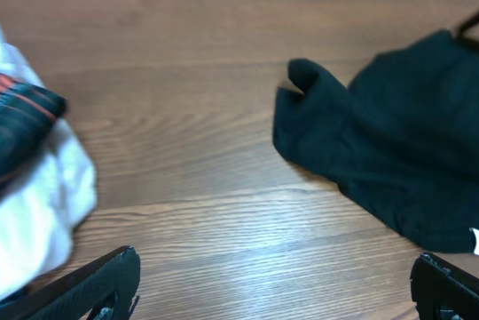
To bring the tool in line with the dark fabric at 433,142, nudge it right.
From the viewpoint of this photo, the dark fabric at 433,142 is 435 millimeters away.
